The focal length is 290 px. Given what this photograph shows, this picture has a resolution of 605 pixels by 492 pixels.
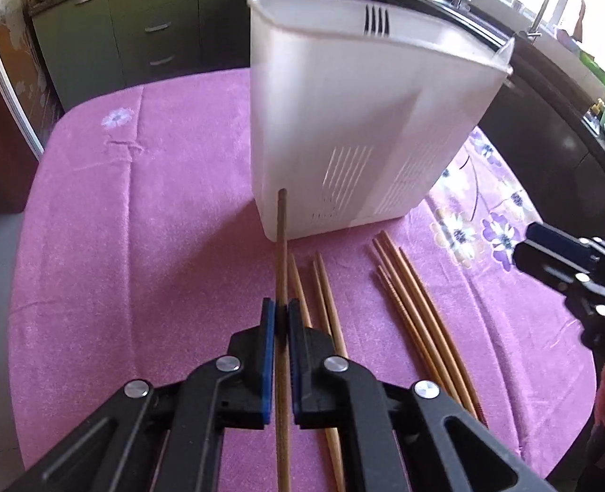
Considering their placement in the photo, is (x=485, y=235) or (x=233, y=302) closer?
(x=233, y=302)

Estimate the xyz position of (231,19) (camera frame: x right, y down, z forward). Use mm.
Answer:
(-378, -1297, 1252)

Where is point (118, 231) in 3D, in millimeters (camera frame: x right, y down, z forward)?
(-147, -11, 199)

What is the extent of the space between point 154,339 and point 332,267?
0.136m

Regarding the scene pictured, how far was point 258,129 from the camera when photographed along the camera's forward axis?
0.141 metres

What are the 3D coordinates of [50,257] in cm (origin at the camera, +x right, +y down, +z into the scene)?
(-21.0, 1.2, 17.6)

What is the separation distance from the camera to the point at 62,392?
0.132 meters

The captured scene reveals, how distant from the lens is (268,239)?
217 millimetres

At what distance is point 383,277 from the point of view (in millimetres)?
215

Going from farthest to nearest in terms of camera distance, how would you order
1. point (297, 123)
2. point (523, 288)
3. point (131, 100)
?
point (131, 100) > point (523, 288) > point (297, 123)

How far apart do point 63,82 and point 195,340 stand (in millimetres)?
1694

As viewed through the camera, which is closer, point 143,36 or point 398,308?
point 398,308

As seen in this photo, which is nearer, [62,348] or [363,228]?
[62,348]

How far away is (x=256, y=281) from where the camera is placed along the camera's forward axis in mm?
200

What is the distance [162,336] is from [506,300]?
0.962ft

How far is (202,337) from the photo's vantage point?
17.5 centimetres

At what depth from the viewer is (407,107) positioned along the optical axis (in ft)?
0.401

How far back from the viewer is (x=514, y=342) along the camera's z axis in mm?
205

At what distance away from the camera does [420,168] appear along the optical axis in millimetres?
177

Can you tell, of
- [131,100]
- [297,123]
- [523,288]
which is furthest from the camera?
[131,100]

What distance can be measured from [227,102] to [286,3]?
0.205 meters

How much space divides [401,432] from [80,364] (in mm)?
201

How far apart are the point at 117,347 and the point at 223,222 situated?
4.85 inches
